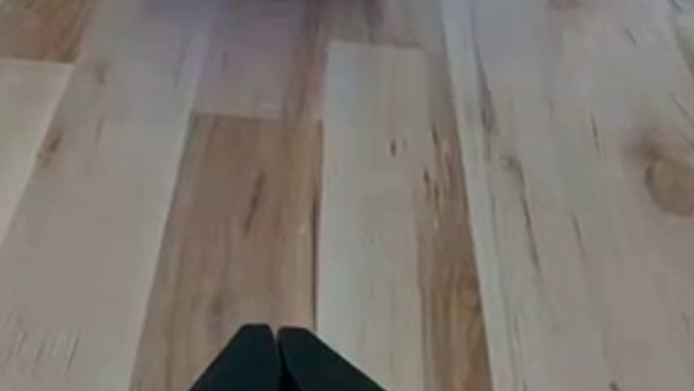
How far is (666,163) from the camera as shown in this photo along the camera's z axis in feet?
0.899

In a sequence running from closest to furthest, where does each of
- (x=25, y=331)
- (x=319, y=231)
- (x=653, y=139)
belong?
(x=25, y=331) < (x=319, y=231) < (x=653, y=139)

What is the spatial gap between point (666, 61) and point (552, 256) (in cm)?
12.1

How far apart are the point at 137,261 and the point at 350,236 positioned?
0.061 meters

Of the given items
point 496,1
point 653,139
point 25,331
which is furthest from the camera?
point 496,1

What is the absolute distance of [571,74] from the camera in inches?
11.95

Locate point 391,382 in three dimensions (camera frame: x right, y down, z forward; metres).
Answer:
(0.010, 0.046, 0.197)

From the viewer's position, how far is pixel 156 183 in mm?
232

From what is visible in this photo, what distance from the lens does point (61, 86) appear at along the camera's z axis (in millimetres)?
258

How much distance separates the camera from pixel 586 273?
0.766ft

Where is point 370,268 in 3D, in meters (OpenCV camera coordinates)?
(0.006, 0.020, 0.222)

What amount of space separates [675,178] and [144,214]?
0.168 m

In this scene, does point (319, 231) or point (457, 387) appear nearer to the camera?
point (457, 387)

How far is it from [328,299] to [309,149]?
0.060 meters

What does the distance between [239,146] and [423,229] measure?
0.063 metres

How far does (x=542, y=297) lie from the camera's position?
0.225 meters

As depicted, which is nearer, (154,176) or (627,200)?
(154,176)

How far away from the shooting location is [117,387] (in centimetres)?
18.2

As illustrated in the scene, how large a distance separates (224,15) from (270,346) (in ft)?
0.741

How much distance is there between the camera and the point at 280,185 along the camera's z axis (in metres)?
0.239

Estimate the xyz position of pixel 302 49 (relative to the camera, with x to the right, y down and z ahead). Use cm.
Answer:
(-1.7, -5.3, 29.3)

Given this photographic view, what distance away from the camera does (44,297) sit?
19.6 centimetres

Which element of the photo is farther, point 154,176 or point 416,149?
point 416,149
